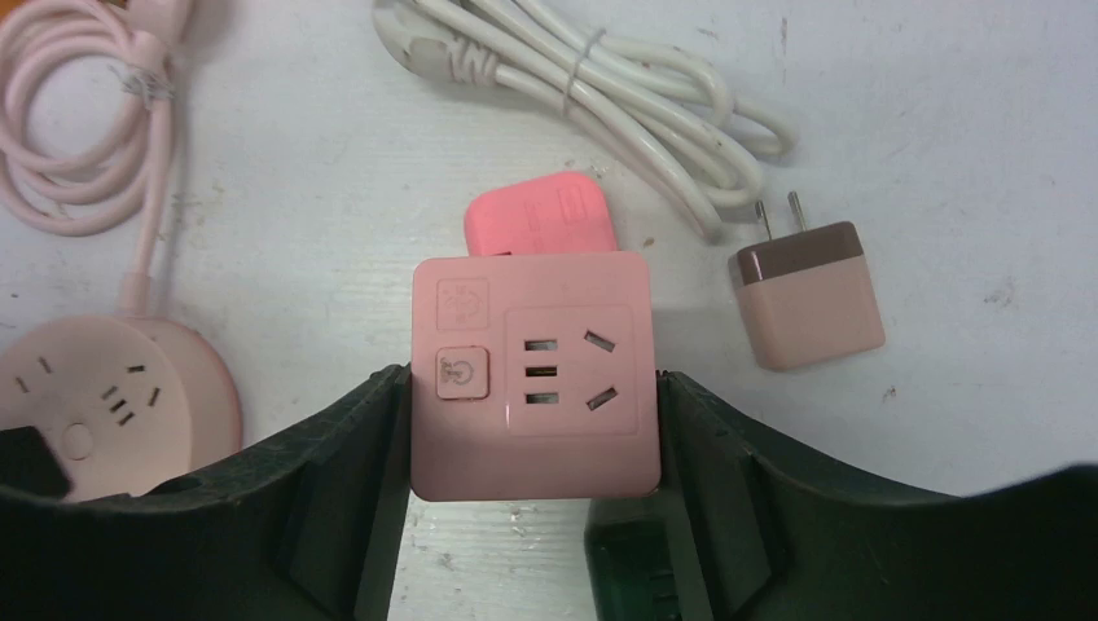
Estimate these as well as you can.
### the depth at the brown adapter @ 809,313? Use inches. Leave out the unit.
7.5

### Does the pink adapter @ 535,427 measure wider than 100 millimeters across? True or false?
False.

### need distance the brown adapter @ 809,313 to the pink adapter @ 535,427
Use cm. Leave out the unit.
11.3

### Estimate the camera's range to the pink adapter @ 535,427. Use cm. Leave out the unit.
13.1

